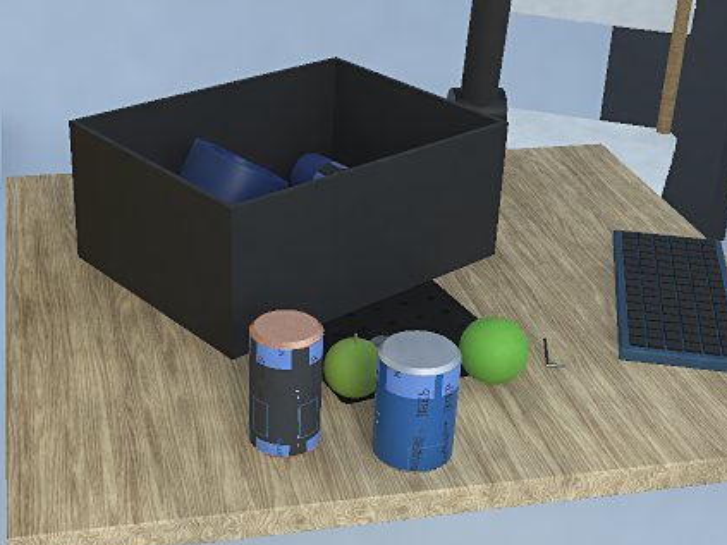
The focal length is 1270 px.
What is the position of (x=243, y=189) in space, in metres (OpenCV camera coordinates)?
(-0.130, -0.089, 1.361)

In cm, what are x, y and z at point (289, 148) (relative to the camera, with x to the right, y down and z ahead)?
(-9.6, -16.1, 165.2)

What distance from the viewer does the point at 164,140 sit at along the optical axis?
1505 millimetres

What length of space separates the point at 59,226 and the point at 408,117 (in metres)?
0.453

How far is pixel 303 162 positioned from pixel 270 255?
370 mm

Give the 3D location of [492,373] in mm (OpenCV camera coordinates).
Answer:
(127, 100, 1248)

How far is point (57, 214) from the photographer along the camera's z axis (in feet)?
5.219

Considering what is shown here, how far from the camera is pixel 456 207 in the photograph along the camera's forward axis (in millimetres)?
1457

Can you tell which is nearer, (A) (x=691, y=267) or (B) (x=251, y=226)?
(B) (x=251, y=226)

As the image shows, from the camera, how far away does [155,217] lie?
1330 millimetres

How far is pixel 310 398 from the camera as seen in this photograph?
3.692 ft

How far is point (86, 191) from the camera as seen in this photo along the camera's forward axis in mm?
1427

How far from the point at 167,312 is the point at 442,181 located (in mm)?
339

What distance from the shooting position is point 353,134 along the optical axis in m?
1.666

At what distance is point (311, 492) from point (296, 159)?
0.659 meters

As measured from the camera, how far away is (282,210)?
1.267 m

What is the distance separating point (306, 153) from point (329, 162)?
0.070 meters

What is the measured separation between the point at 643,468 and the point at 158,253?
54.6 centimetres

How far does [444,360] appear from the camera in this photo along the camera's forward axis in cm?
110.2
